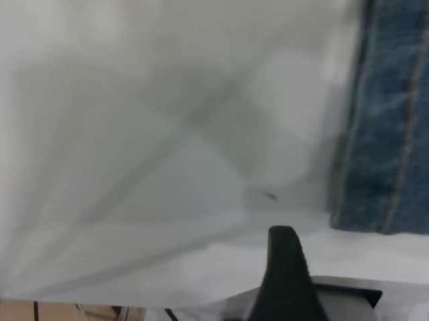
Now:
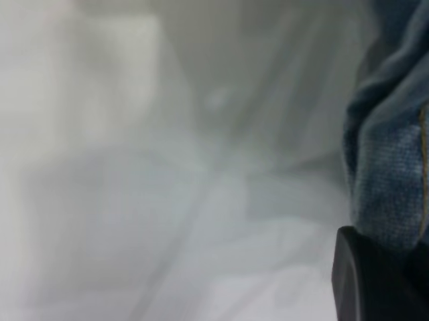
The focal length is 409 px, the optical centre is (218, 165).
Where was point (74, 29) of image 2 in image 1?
out of view
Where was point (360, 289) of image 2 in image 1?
on the gripper
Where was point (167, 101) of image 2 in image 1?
out of view
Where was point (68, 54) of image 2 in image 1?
out of view
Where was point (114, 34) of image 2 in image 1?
out of view
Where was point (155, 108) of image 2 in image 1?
out of view
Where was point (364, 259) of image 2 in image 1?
on the gripper
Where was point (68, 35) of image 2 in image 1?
out of view
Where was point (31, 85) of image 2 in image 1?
out of view
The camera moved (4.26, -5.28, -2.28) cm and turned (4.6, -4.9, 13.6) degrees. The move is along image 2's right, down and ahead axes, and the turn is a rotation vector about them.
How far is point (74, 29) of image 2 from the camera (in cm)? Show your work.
Same point in image 1: out of view, so can't triangulate
Estimated depth ≈ 11.3 cm
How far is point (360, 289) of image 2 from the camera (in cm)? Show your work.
Same point in image 1: it moves with the camera, so can't triangulate
Estimated depth ≈ 9.1 cm
